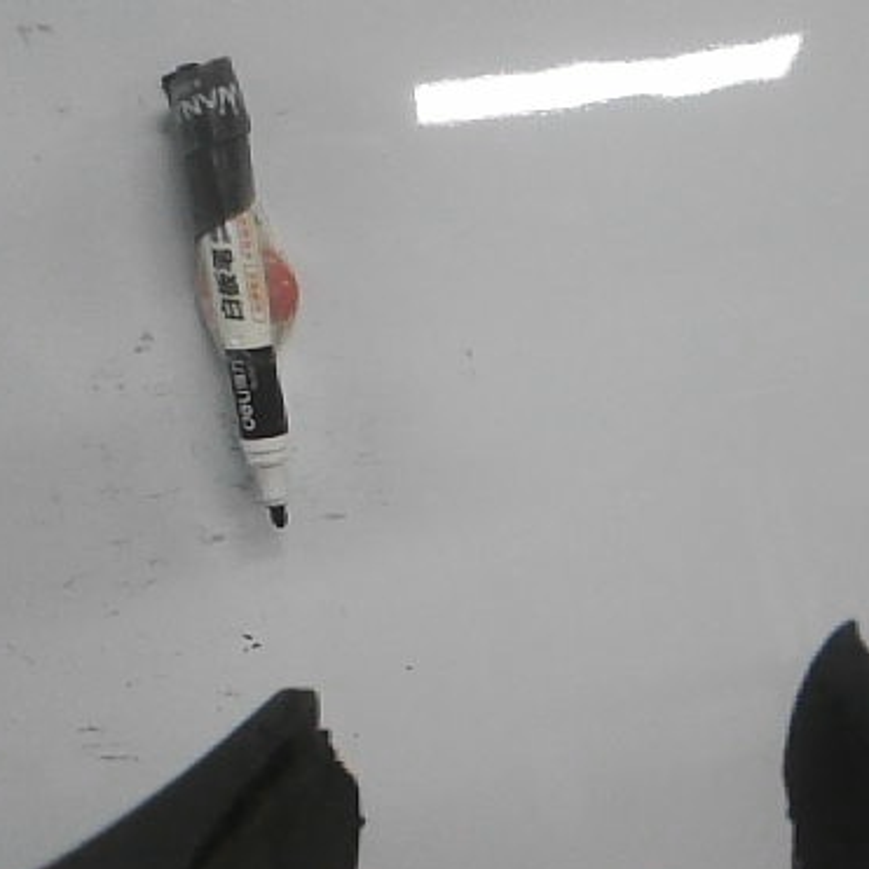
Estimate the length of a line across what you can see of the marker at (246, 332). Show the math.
Physical size ≈ 13.5 cm
Endpoints: (199, 64), (280, 525)
Size in pixels = √((280 − 199)² + (525 − 64)²) = 468 px
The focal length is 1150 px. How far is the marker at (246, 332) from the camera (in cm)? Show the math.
Distance from the camera = focal length × physical size / size in pixels = 1150 × 13.5 / 468 = 33.2 cm
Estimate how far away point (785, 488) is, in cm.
41.2
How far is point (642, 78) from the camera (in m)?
0.362
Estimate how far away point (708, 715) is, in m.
0.434
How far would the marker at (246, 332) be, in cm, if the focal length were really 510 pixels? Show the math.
Distance from the camera = focal length × physical size / size in pixels = 510 × 13.5 / 468 = 14.7 cm
